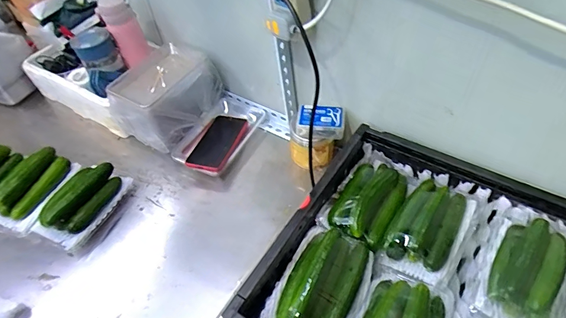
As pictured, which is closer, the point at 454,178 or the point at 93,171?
the point at 454,178

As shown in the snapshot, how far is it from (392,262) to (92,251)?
50.8 centimetres

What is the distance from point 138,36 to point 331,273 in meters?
0.585

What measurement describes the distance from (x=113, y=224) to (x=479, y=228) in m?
0.636

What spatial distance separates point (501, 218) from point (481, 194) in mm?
50

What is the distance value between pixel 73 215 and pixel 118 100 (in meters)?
0.221

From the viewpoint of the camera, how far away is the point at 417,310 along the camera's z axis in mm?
455

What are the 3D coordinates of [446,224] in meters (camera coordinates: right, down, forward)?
(0.238, 0.097, 0.547)

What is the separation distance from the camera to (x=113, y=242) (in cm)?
69.1

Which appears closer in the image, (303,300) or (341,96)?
(303,300)

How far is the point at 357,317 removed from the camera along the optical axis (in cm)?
49.7

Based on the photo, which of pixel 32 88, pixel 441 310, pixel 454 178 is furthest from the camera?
pixel 32 88

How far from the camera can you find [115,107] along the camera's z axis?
0.724 metres

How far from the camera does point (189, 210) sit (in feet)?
2.359

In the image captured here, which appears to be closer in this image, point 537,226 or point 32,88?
point 537,226

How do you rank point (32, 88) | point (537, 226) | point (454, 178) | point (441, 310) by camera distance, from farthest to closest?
point (32, 88) → point (454, 178) → point (537, 226) → point (441, 310)

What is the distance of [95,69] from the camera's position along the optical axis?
0.738 meters

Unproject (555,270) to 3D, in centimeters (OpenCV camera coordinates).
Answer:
(35.5, 14.6, 48.8)

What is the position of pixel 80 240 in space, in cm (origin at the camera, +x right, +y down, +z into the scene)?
(-35.1, 14.2, 64.6)

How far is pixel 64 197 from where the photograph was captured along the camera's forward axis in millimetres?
655

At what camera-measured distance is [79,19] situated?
820 mm

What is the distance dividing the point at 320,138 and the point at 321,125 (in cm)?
2.9

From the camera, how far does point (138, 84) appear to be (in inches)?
29.37
